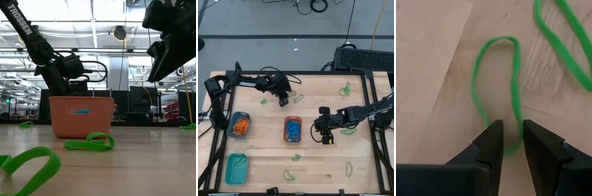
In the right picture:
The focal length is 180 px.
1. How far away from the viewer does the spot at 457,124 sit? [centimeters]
The spot at 457,124 sits about 10.8 centimeters away.
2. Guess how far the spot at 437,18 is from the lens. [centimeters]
Estimated at 11.9 centimeters.
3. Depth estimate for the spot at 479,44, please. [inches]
That's 4.6 inches.
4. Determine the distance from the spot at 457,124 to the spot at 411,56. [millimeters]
They're about 53 millimeters apart.
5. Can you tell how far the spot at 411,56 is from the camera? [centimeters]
11.4 centimeters, roughly.
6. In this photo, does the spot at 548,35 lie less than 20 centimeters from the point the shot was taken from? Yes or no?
yes
